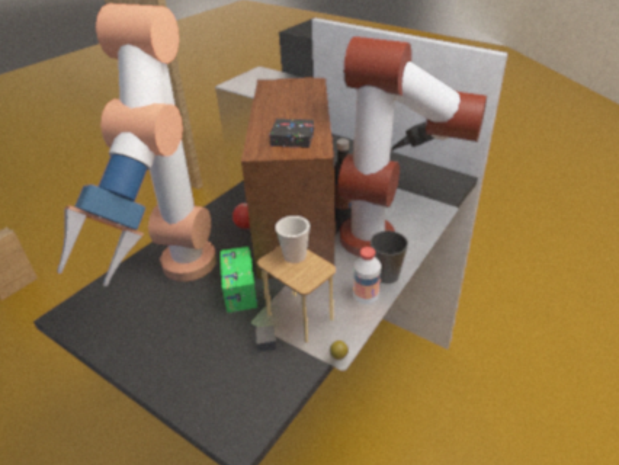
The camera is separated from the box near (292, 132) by 103.0 cm.
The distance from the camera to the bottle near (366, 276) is 107.5 cm.
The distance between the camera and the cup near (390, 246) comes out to 118.4 cm.
